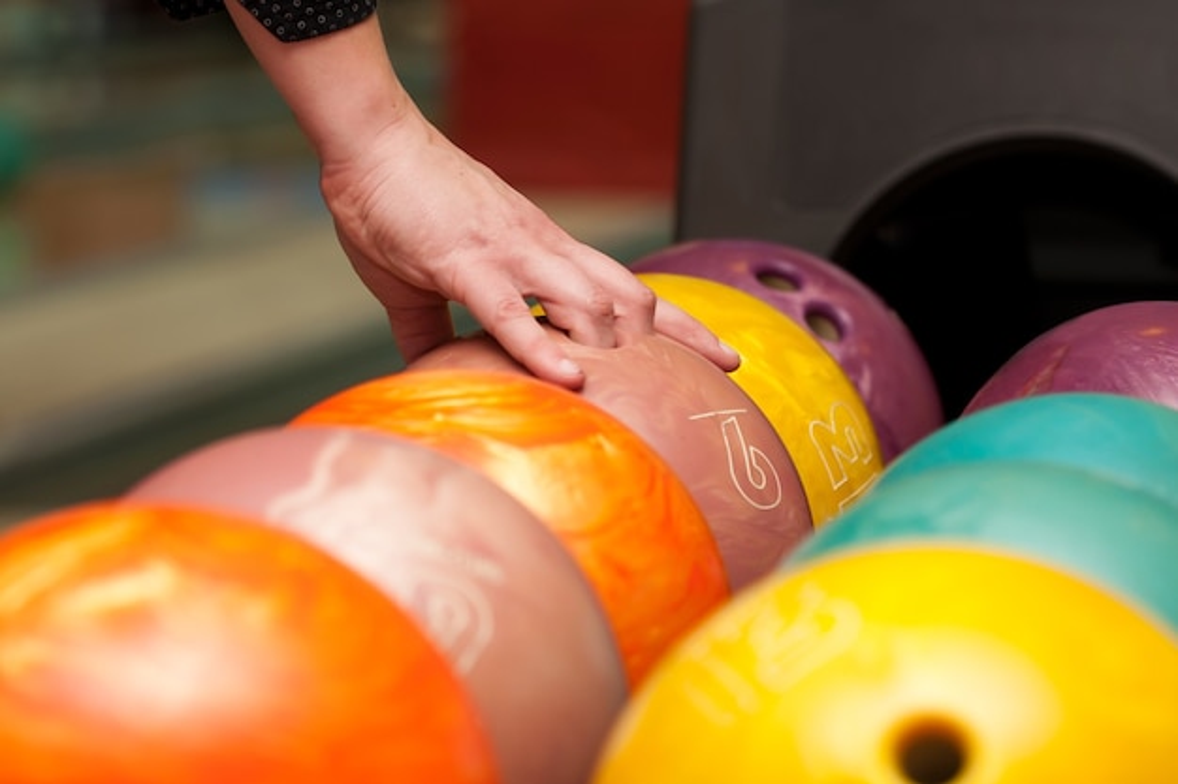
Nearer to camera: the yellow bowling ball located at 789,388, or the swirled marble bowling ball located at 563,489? The swirled marble bowling ball
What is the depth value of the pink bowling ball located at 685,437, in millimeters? 1346 millimeters
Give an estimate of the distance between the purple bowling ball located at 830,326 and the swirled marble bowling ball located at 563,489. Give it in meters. 0.470 meters
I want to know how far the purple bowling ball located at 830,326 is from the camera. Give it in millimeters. 1688 millimeters
